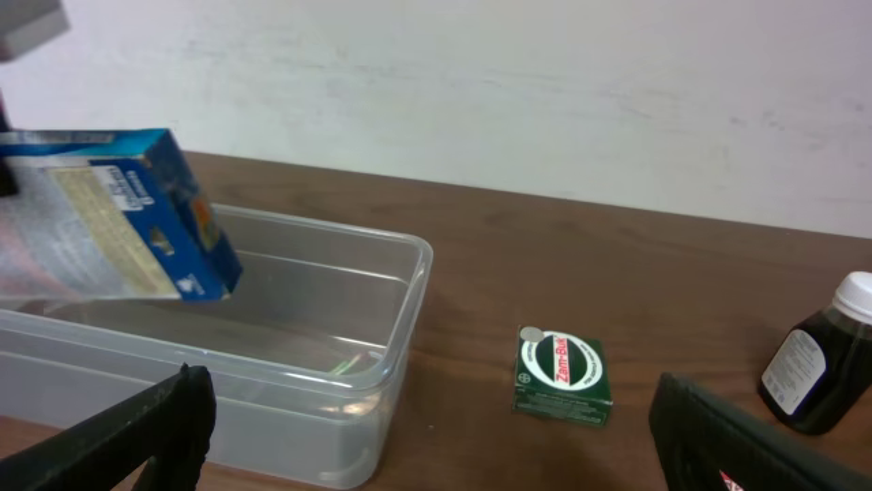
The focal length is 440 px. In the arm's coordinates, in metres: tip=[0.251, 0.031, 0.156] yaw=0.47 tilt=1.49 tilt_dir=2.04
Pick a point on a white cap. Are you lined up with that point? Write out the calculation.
White cap: at (852, 300)
Where the gripper would land if lowered vertically: below the image
Offset right in the image ≈ 0.258 m
Offset up in the image ≈ 0.152 m
Image right, in the arm's axes = (cos(yaw), sin(yaw)) = (cos(0.47), sin(0.47)) = (0.892, 0.453)
Image up, in the arm's axes = (-sin(yaw), cos(yaw)) = (-0.453, 0.892)
Move = offset right × image right + offset up × image up = 0.258 × (0.892, 0.453) + 0.152 × (-0.453, 0.892) = (0.161, 0.252) m
New position = tip + move = (0.251, 0.031) + (0.161, 0.252) = (0.412, 0.283) m
Distance to move = √(0.161² + 0.252²) = 0.299 m
Lined up (within 0.02 m)? 0.299 ≥ 0.02, so no
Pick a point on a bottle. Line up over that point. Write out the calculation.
Bottle: at (815, 379)
Where the gripper would land if lowered vertically: below the image
Offset right in the image ≈ 0.252 m
Offset up in the image ≈ 0.140 m
Image right, in the arm's axes = (cos(yaw), sin(yaw)) = (cos(0.47), sin(0.47)) = (0.892, 0.453)
Image up, in the arm's axes = (-sin(yaw), cos(yaw)) = (-0.453, 0.892)
Move = offset right × image right + offset up × image up = 0.252 × (0.892, 0.453) + 0.140 × (-0.453, 0.892) = (0.161, 0.239) m
New position = tip + move = (0.251, 0.031) + (0.161, 0.239) = (0.412, 0.270) m
Distance to move = √(0.161² + 0.239²) = 0.288 m
Lined up before the move (within 0.02 m)? 0.288 ≥ 0.02, so no
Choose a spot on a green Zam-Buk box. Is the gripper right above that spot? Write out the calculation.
Green Zam-Buk box: at (562, 379)
Where the gripper would land if lowered vertically: below the image
Offset right in the image ≈ 0.090 m
Offset up in the image ≈ 0.146 m
Image right, in the arm's axes = (cos(yaw), sin(yaw)) = (cos(0.47), sin(0.47)) = (0.892, 0.453)
Image up, in the arm's axes = (-sin(yaw), cos(yaw)) = (-0.453, 0.892)
Move = offset right × image right + offset up × image up = 0.090 × (0.892, 0.453) + 0.146 × (-0.453, 0.892) = (0.014, 0.171) m
New position = tip + move = (0.251, 0.031) + (0.014, 0.171) = (0.265, 0.202) m
Distance to move = √(0.014² + 0.171²) = 0.172 m
Lined up (within 0.02 m)? 0.172 ≥ 0.02, so no
